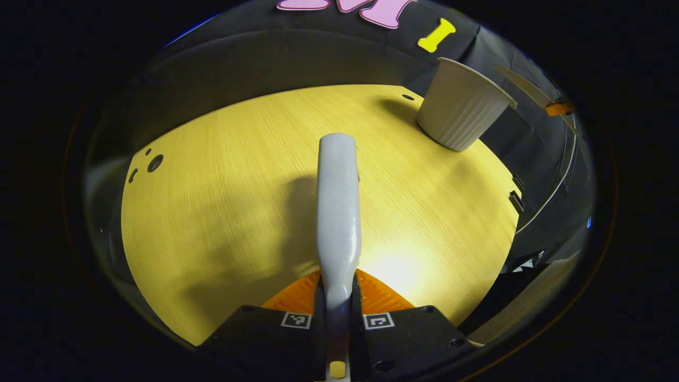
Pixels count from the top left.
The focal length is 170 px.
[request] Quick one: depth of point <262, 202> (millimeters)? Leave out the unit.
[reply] 210
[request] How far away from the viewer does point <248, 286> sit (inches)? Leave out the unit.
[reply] 5.9
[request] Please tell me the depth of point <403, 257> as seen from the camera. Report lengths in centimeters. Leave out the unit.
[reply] 20.1
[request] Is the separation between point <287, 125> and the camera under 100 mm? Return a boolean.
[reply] false
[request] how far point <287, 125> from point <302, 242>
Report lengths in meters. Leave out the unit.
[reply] 0.254
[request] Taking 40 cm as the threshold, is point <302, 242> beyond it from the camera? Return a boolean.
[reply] false
